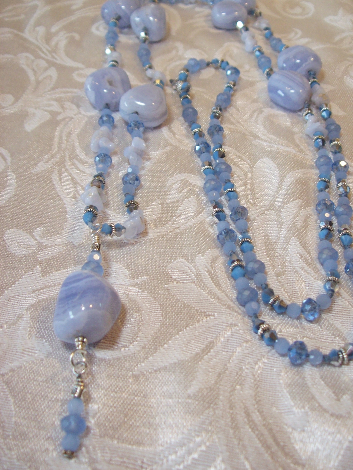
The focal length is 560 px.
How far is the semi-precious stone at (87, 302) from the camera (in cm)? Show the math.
Endpoints: (88, 271), (88, 342)
Physical span: about 1.9 cm
Apparent span = 342 - 271 = 71 px
Depth = focal length * physical span / apparent span = 560 * 1.9 / 71 = 15.0 cm
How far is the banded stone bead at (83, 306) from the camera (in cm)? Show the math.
Endpoints: (87, 270), (88, 342)
Physical span: about 1.9 cm
Apparent span = sqrt((88 - 87)^2 + (342 - 270)^2) = 72 px
Depth = focal length * physical span / apparent span = 560 * 1.9 / 72 = 14.8 cm
